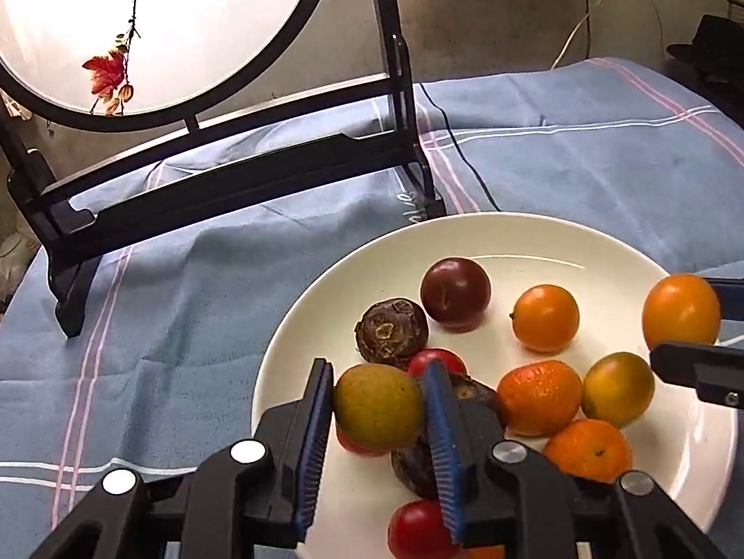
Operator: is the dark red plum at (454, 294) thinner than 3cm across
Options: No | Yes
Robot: No
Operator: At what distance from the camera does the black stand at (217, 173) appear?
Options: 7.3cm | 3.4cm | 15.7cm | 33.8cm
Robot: 33.8cm
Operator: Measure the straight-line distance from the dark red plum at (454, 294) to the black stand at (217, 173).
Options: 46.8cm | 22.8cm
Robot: 22.8cm
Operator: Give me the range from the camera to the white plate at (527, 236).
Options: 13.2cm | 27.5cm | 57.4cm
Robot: 27.5cm
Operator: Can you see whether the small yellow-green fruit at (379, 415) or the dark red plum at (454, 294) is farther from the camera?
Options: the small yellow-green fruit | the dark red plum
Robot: the dark red plum
